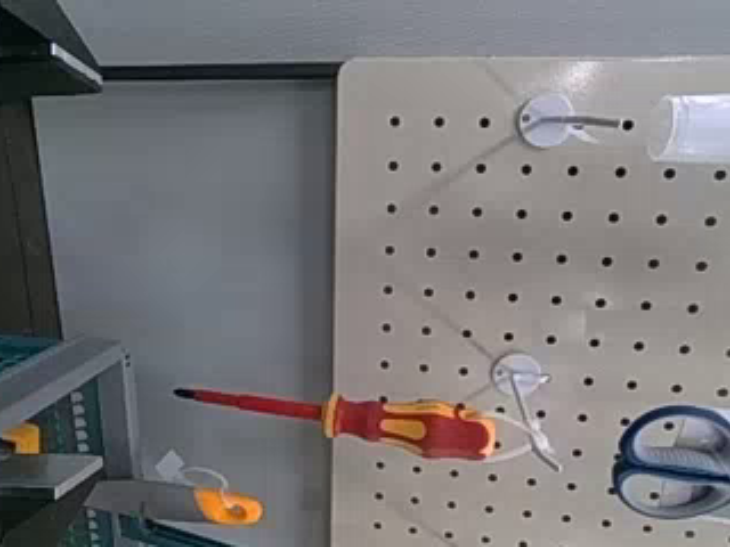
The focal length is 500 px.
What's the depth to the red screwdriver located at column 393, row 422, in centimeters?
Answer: Around 28.2 centimeters.
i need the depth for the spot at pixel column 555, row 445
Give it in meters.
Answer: The camera is 0.369 meters from the spot at pixel column 555, row 445.
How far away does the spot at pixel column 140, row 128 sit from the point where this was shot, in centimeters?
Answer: It's about 38.0 centimeters away.
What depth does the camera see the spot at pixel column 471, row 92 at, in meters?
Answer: It's 0.318 meters away.
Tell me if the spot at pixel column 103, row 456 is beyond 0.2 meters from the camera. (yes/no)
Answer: yes
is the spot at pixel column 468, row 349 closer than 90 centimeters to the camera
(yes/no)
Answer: yes
